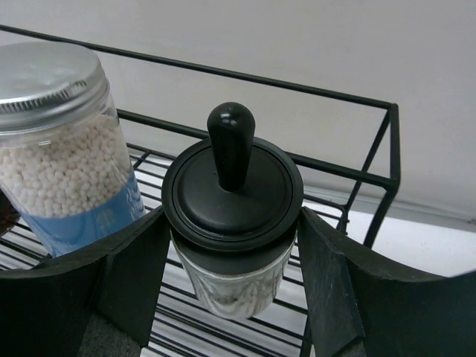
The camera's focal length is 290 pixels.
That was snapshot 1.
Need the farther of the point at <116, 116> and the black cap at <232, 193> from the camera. point at <116, 116>
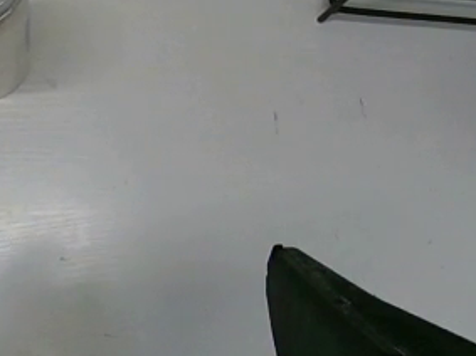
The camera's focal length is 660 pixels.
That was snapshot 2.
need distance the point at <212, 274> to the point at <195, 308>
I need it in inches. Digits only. 1.0
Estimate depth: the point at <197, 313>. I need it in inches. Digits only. 17.0
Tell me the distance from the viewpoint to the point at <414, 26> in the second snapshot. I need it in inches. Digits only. 19.8
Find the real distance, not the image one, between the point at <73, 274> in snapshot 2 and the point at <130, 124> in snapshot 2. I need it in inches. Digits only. 4.1
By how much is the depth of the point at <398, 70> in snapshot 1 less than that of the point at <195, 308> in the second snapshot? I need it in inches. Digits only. 4.4
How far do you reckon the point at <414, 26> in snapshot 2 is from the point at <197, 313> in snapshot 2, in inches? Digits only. 10.2
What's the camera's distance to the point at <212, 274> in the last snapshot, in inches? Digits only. 17.2
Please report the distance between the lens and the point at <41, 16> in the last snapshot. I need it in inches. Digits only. 16.7
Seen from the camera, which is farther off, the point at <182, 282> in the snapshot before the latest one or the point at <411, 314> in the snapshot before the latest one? point at <182, 282> in the snapshot before the latest one
